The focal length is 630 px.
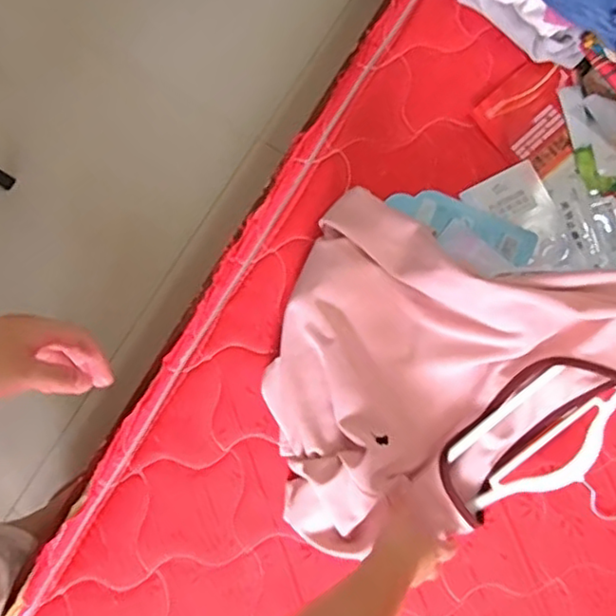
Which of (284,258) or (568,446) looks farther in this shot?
(284,258)

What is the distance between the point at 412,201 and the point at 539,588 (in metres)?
0.465

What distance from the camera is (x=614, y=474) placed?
735mm

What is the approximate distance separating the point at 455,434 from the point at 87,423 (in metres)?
0.721

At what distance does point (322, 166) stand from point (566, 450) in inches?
17.14

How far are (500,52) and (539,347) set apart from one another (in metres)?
0.388

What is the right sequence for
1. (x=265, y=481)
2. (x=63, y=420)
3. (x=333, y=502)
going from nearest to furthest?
(x=333, y=502), (x=265, y=481), (x=63, y=420)

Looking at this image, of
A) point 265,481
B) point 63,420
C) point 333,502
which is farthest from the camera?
point 63,420

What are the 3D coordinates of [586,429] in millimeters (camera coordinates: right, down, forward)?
(302, 131, 686)

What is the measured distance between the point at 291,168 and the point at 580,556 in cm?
56.5

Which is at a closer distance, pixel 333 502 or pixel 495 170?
pixel 333 502

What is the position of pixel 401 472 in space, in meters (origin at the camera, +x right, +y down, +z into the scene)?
(0.105, 0.182, 0.720)

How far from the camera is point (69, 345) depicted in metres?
0.502

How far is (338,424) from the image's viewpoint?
709mm

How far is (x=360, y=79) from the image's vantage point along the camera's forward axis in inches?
31.10

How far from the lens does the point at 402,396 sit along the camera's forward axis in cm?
71.7

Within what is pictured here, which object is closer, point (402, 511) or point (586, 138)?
point (402, 511)

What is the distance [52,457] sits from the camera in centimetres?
116.8

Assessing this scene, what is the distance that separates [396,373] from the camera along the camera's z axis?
714 millimetres

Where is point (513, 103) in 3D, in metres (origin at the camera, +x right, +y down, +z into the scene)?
(0.262, -0.259, 0.778)

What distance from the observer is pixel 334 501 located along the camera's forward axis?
26.83 inches

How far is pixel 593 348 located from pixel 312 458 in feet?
1.044

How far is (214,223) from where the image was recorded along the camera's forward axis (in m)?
1.193
